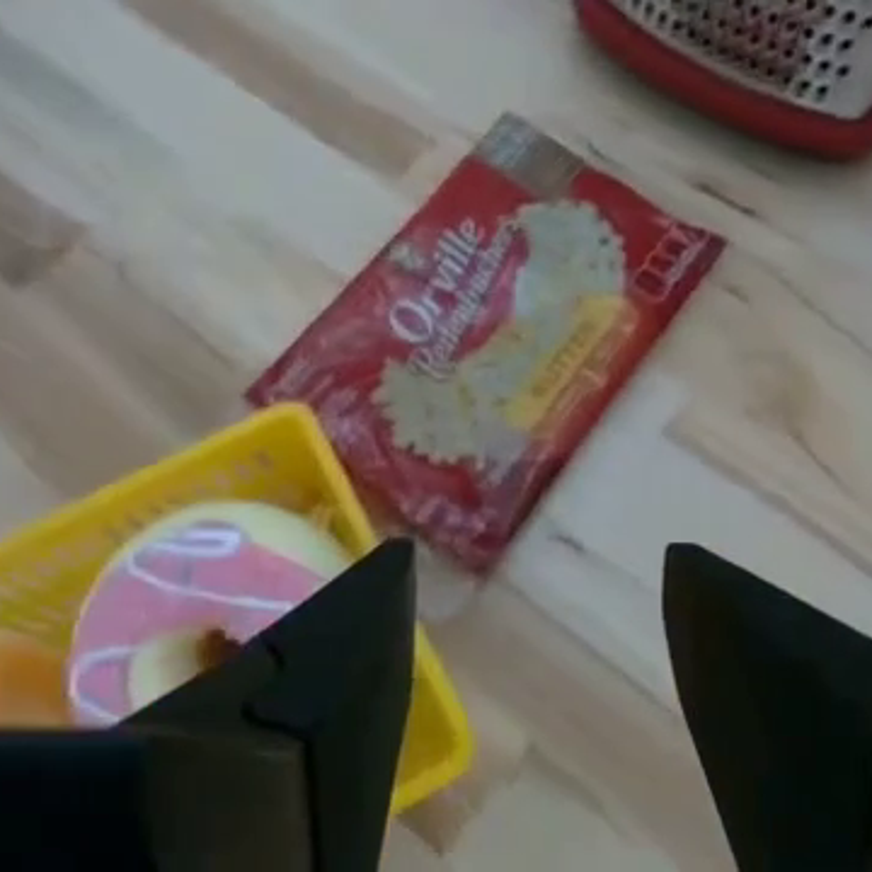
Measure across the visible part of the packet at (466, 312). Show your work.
True size: about 10.2 cm
Edges: (383, 251), (602, 411)
Size in pixels = sqrt((602 - 383)^2 + (411 - 251)^2) = 271 px
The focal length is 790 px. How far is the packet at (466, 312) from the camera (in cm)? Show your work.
Distance from the camera = focal length * true size / size in pixels = 790 * 10.2 / 271 = 29.7 cm
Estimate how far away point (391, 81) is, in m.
0.348
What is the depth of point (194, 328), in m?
0.307
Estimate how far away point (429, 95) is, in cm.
34.4
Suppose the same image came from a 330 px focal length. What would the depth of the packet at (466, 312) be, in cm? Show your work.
Distance from the camera = focal length * true size / size in pixels = 330 * 10.2 / 271 = 12.4 cm
